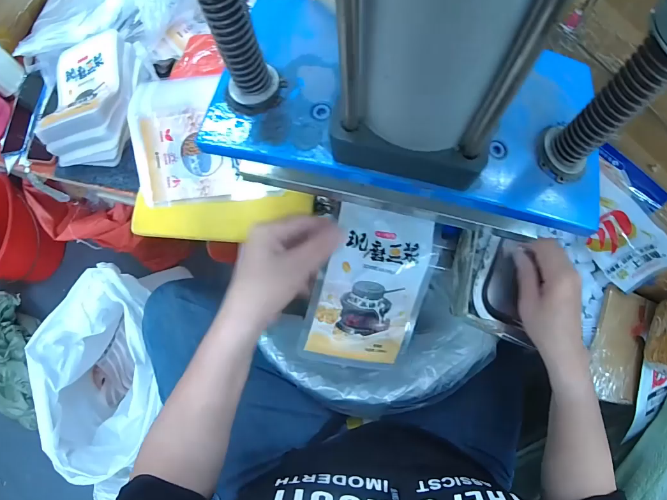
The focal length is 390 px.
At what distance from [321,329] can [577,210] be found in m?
0.239

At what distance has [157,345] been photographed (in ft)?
1.593

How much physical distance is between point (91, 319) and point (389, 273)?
629mm

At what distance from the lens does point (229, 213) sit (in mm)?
401

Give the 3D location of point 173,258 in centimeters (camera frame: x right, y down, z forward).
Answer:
(-47.5, 3.0, 110.3)

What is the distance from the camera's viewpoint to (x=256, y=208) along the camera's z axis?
0.401 metres

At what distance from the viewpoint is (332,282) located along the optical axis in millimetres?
351

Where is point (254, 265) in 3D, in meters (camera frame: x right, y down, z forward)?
(-0.064, 0.013, 0.316)

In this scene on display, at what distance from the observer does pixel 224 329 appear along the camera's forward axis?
0.997 ft

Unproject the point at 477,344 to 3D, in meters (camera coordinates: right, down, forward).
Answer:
(0.187, 0.124, 0.479)

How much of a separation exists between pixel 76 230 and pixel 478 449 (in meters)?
0.811

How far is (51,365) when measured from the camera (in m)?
0.631

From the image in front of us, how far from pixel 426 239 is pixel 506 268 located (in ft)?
0.369

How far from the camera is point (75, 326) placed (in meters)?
0.662

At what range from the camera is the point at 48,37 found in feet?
1.463

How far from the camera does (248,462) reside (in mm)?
431
